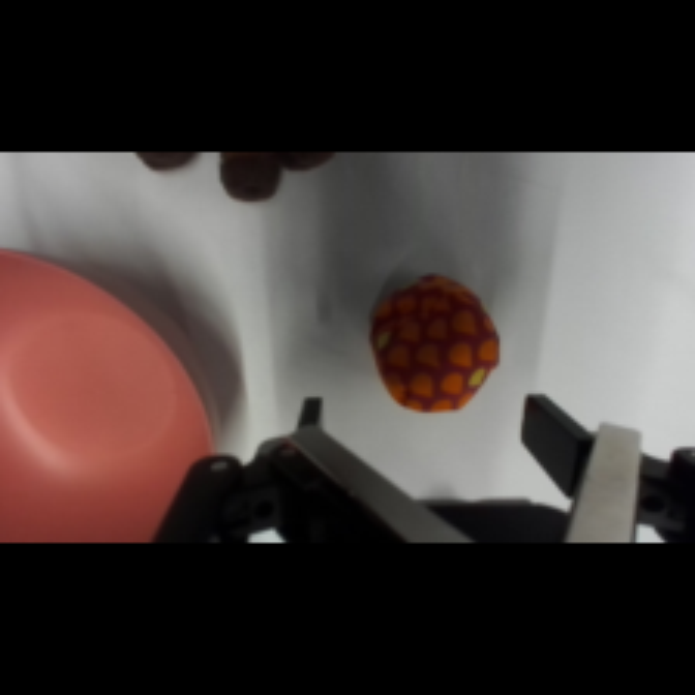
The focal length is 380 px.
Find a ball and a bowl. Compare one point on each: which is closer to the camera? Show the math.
Ball: pixel (435, 342), depth ≈ 16.4 cm
Bowl: pixel (85, 420), depth ≈ 22.2 cm
Comparison: 16.4 < 22.2
Closer: ball
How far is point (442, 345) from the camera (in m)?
0.163
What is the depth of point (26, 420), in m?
0.218
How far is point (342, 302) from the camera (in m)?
0.207
